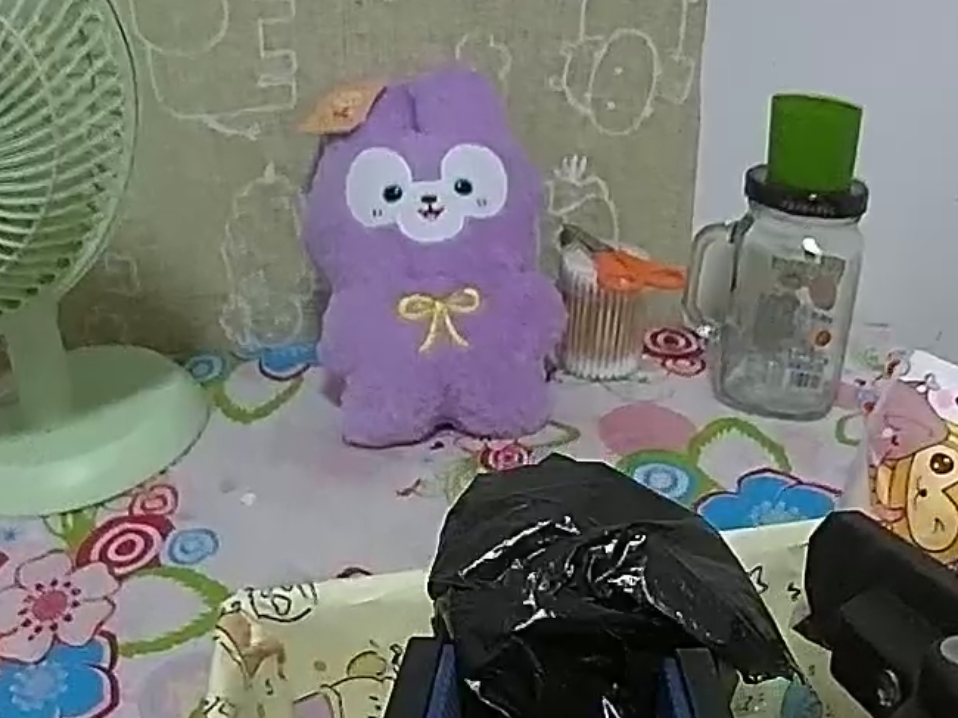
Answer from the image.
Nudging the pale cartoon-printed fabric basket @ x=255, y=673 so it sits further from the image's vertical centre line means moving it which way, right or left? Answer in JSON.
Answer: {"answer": "left"}
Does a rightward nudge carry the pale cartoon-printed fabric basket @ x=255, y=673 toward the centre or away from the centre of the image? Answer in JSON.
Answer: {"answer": "toward the centre"}
